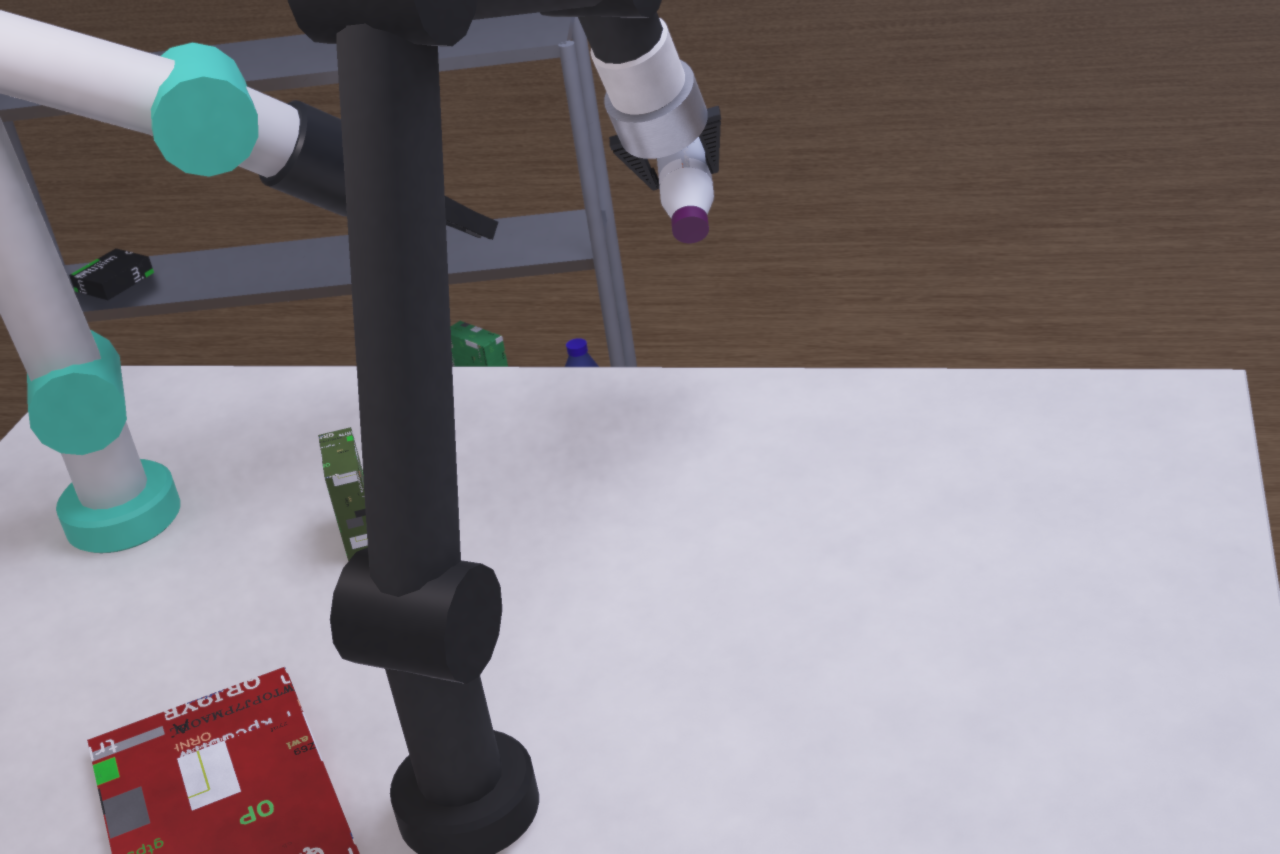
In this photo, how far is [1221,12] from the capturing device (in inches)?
171.59

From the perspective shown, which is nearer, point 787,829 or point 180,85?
point 787,829

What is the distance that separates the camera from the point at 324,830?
1.110 m

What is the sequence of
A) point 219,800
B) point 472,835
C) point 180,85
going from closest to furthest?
point 472,835
point 219,800
point 180,85

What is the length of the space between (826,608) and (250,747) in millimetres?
440

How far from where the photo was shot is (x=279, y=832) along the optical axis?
1.114 meters

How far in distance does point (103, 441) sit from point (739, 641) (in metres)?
0.572

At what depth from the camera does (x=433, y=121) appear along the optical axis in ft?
3.049

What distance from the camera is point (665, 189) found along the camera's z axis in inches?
52.96

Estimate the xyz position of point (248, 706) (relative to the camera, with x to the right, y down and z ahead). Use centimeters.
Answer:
(-29.3, 20.9, 122.7)

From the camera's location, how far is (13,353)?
11.877 feet

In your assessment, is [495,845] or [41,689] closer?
[495,845]

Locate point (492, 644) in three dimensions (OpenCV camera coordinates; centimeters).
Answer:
(-9.4, 13.8, 104.1)

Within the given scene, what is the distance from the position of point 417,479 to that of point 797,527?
456mm

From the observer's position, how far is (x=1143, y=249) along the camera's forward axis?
11.001 ft

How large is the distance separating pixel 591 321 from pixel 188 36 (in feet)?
8.484

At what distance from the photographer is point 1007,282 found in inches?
130.43
